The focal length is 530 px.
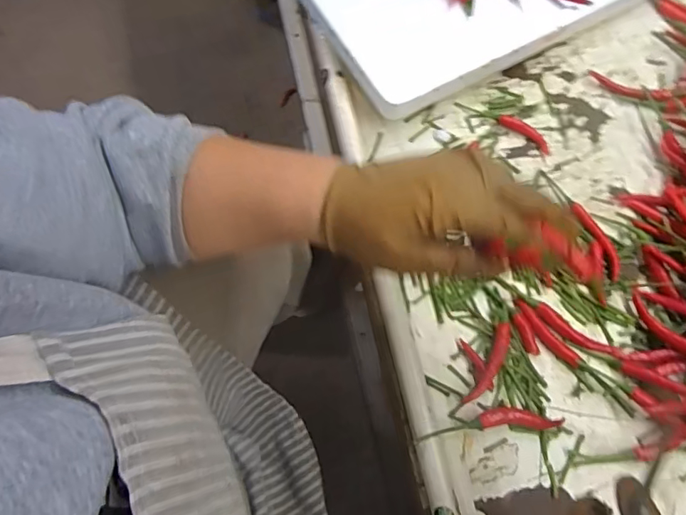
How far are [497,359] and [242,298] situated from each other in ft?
0.741

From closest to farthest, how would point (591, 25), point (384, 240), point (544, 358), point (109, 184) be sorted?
point (384, 240) → point (109, 184) → point (544, 358) → point (591, 25)

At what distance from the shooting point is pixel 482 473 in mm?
392

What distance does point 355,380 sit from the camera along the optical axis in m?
1.189

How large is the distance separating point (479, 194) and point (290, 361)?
101.6cm

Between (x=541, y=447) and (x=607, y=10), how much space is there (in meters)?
0.408

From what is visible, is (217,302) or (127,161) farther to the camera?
(217,302)

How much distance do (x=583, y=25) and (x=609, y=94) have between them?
2.82 inches

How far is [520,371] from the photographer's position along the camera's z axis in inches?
16.16

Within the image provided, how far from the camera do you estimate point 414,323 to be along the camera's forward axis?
429 mm

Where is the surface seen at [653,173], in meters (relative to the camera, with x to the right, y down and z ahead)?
(0.282, -0.077, 0.480)

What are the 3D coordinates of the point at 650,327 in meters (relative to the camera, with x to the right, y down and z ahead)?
(0.246, 0.056, 0.423)

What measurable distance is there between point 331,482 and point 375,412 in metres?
0.433

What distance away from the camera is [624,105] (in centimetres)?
50.2

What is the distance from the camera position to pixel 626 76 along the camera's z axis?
1.683ft

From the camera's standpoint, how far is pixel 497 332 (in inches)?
16.36

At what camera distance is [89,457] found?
214 millimetres

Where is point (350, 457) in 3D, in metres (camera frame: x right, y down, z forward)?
(0.016, 0.427, 1.129)

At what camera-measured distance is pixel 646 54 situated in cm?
52.4

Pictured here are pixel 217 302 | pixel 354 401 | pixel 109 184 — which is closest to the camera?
pixel 109 184

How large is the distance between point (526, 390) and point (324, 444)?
833 mm

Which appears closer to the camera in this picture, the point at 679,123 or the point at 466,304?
the point at 466,304

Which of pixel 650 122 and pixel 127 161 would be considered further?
pixel 650 122
